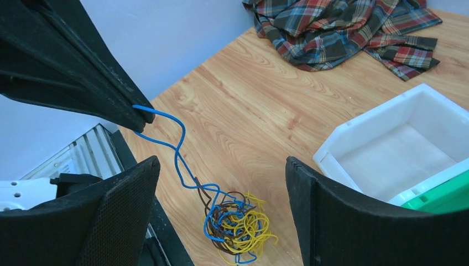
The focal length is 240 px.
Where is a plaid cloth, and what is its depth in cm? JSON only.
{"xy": [318, 30], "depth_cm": 54.0}
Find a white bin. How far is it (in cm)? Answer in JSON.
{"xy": [391, 153], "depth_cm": 36.6}
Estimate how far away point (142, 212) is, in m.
0.12
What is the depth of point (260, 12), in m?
0.62
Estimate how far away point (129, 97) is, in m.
0.13
